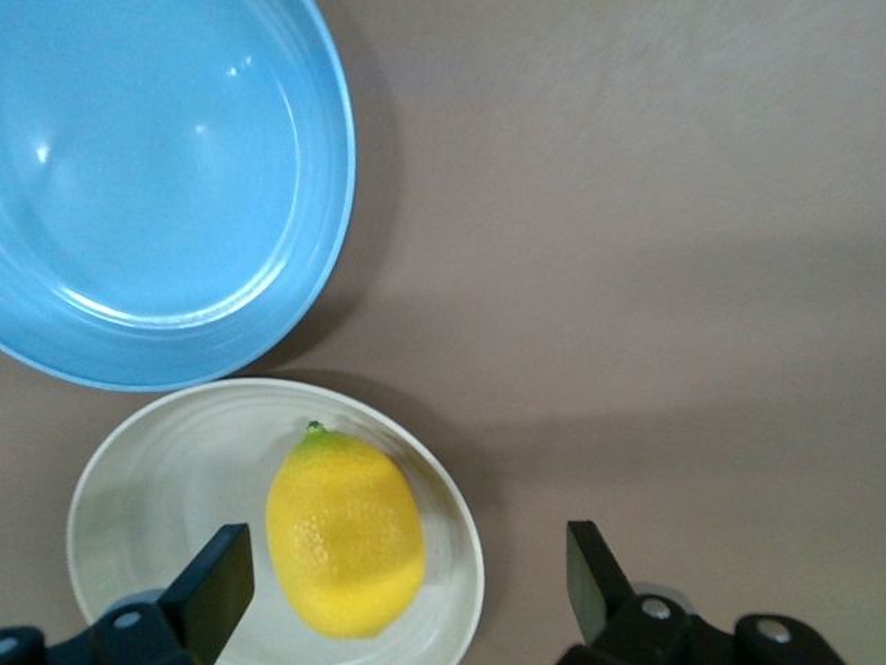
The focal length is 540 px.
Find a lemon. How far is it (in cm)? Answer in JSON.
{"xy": [345, 532], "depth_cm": 21.5}
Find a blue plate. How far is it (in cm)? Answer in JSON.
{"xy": [83, 319], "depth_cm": 24.4}
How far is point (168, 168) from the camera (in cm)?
23.2
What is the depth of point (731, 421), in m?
0.246
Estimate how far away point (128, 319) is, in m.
0.247
